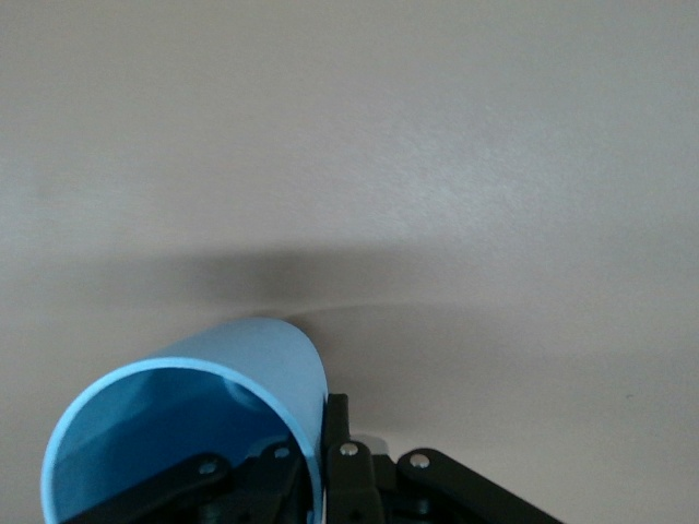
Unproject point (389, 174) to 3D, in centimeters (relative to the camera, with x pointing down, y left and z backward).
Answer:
(-4.5, -1.8, -21.1)

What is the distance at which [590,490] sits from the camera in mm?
219

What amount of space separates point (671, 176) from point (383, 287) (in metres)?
0.150

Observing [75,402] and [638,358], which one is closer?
[75,402]

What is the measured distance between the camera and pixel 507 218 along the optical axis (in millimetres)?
210

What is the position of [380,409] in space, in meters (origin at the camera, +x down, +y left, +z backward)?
(0.077, -0.015, -0.222)

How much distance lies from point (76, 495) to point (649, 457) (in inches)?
10.05

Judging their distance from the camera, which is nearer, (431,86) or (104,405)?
(104,405)

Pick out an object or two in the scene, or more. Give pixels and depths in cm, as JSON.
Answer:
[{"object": "cup", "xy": [187, 419], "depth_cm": 18.4}]

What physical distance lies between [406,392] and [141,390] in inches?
4.96

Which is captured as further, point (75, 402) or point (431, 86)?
point (431, 86)

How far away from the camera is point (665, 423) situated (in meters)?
0.214

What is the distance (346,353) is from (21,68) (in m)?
0.223

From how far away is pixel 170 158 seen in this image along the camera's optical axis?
0.709ft

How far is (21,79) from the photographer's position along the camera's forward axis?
0.217m

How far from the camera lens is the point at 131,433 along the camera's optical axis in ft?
0.508

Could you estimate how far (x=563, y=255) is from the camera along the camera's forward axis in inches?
8.26

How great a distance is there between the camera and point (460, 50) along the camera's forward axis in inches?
8.02
